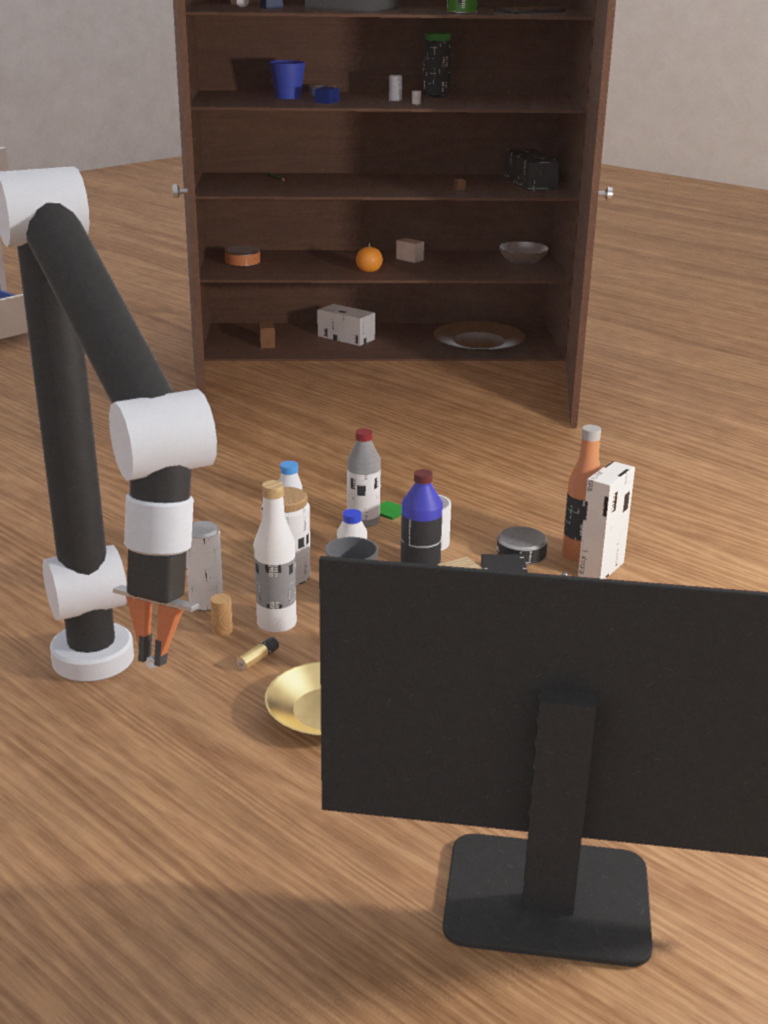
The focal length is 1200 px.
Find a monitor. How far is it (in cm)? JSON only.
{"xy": [546, 736], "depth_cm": 119.4}
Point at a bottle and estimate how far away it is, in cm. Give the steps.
Position in the image: (275, 564)
Edge pixels: (254, 556), (294, 555)
Size in pixels = sqrt((294 - 254)^2 + (556 - 555)^2) = 40 px
True size ≈ 5.9 cm
Distance from the camera = focal length * true size / size in pixels = 1200 * 5.9 / 40 = 177.0 cm
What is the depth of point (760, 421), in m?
2.616
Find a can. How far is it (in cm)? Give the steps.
Position in the image: (204, 564)
Edge pixels: (201, 521), (206, 610)
Size in pixels = sqrt((206 - 201)^2 + (610 - 521)^2) = 89 px
True size ≈ 14.0 cm
Distance from the camera = focal length * true size / size in pixels = 1200 * 14.0 / 89 = 188.8 cm
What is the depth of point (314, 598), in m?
1.905
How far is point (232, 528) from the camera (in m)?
2.120
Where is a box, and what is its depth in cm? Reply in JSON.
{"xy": [606, 520], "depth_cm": 191.1}
